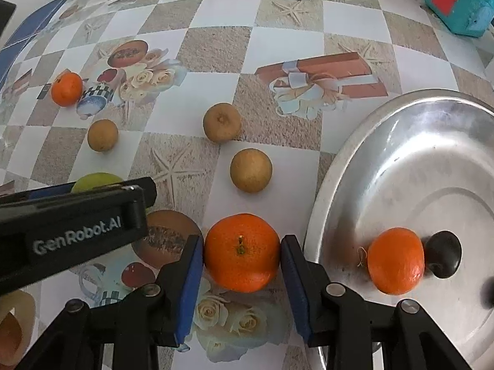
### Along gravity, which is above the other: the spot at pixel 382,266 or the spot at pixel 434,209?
spot at pixel 382,266

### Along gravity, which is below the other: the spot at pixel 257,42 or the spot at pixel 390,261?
spot at pixel 257,42

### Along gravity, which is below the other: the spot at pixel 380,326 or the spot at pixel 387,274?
spot at pixel 387,274

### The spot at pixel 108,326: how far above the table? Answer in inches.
3.5

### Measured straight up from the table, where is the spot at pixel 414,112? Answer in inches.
1.0

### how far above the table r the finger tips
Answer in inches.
0.9

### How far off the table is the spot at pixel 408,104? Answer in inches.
1.3

